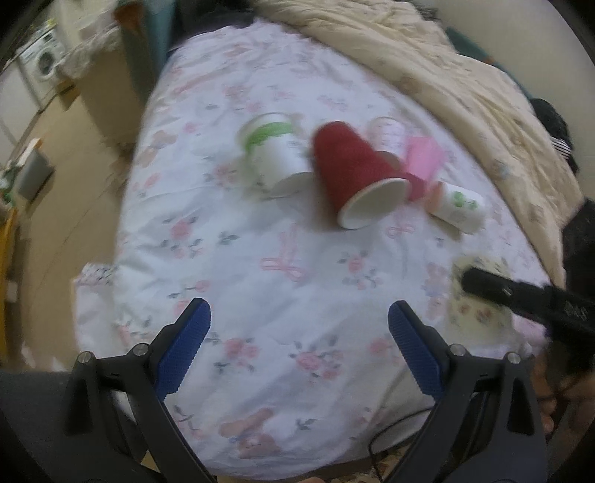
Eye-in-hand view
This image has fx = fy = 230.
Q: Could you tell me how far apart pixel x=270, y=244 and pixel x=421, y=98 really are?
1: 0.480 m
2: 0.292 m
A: 1: 0.480 m
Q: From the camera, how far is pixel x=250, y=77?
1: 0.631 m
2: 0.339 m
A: 2: 0.339 m
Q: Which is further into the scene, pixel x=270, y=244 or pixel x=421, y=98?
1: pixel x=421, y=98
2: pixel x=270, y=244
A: 1: pixel x=421, y=98
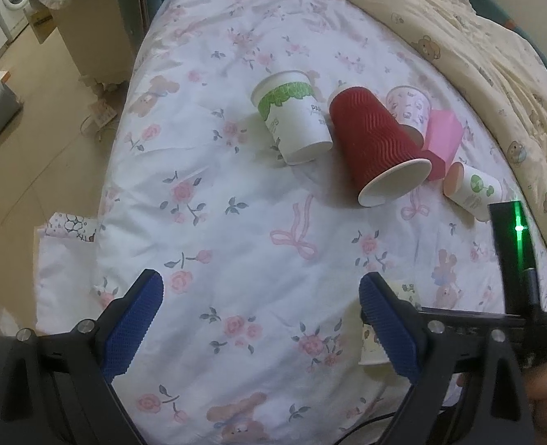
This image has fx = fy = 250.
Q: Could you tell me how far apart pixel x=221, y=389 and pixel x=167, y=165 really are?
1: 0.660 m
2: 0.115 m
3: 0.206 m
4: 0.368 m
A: 3: 0.206 m
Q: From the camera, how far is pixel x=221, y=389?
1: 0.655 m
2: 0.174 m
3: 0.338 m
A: 2: 0.174 m
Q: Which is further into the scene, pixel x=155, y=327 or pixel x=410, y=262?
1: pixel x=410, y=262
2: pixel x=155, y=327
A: 1: pixel x=410, y=262
